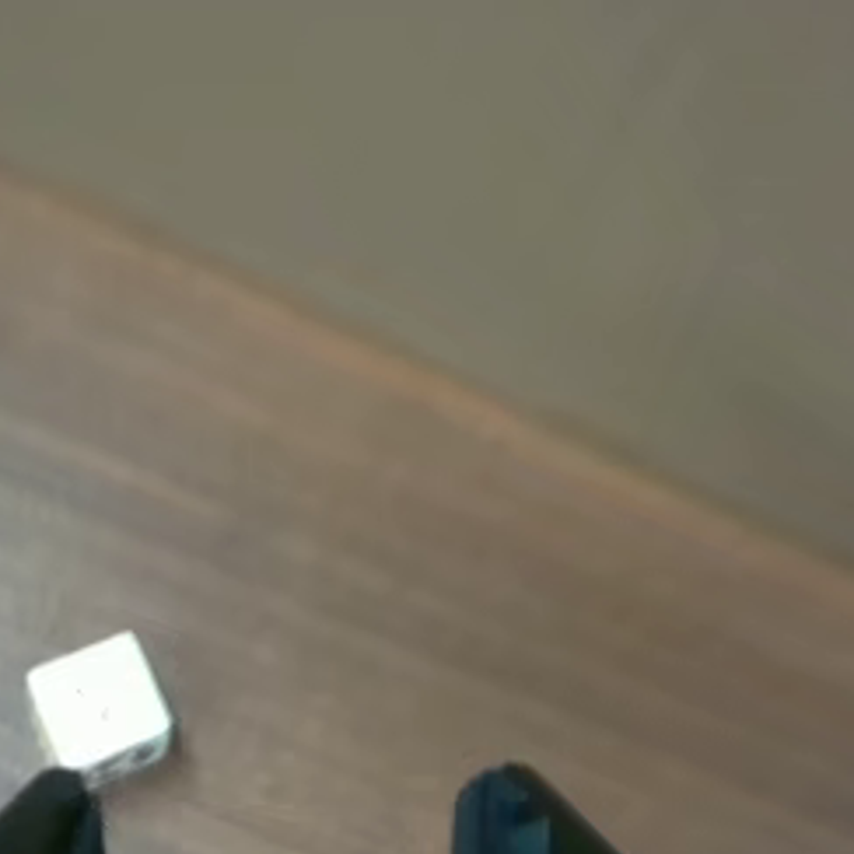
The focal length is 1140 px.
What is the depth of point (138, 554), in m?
0.365
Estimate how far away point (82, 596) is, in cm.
35.5
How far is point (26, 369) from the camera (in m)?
0.396
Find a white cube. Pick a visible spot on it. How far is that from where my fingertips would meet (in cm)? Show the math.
Where the fingertips would meet: pixel (284, 829), depth ≈ 9.5 cm
White cube: pixel (96, 698), depth ≈ 30.8 cm
Ahead = object depth − fingertip depth = 30.8 − 9.5 = 21.3 cm
Right of the fingertips ≈ -5.3 cm
Down from the fingertips ≈ 4.0 cm
Distance = √(ahead² + right² + down²) = √(21.3² + (-5.3)² + 4.0²) = 22.3 cm
